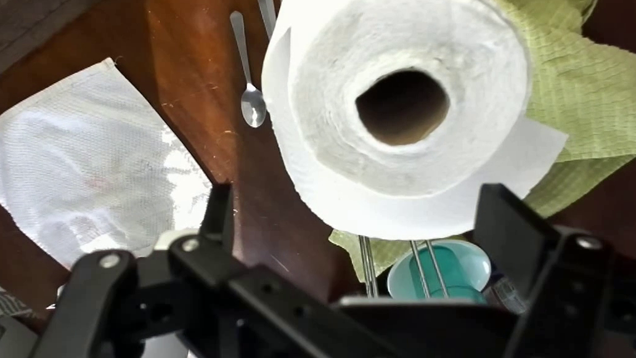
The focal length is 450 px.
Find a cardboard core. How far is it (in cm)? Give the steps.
Pixel: (404, 103)
Edge pixels: (371, 133), (435, 81)
Size in pixels = sqrt((435 - 371)**2 + (133 - 81)**2) = 82 px
Physical size ~ 4.1 cm
Distance = focal length * physical size / size in pixels = 450 * 4.1 / 82 = 22.5 cm
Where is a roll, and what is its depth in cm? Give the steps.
Pixel: (399, 65)
Edge pixels: (275, 133), (512, 27)
Size in pixels = sqrt((512 - 275)**2 + (133 - 27)**2) = 260 px
Physical size ~ 12.3 cm
Distance = focal length * physical size / size in pixels = 450 * 12.3 / 260 = 21.3 cm
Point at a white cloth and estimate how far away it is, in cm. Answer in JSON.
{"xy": [81, 160], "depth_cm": 58.5}
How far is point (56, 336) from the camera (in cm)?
8.4
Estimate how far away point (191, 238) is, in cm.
11.8
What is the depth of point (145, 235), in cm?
65.1
